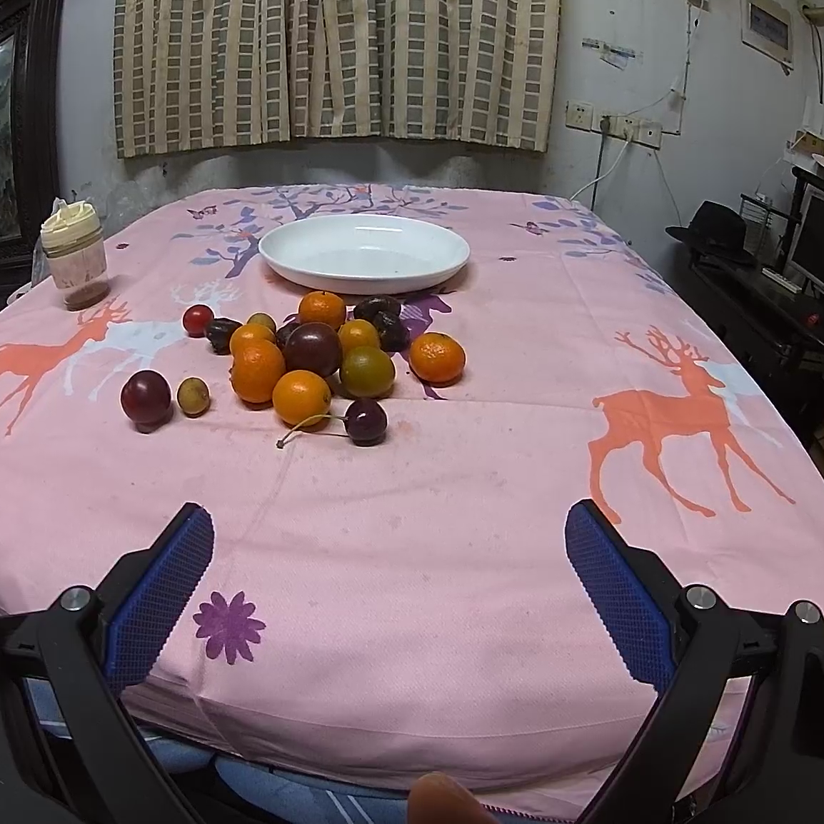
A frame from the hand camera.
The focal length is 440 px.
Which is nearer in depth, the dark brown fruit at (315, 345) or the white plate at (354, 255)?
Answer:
dark brown fruit
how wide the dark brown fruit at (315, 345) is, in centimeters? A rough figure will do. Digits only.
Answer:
4
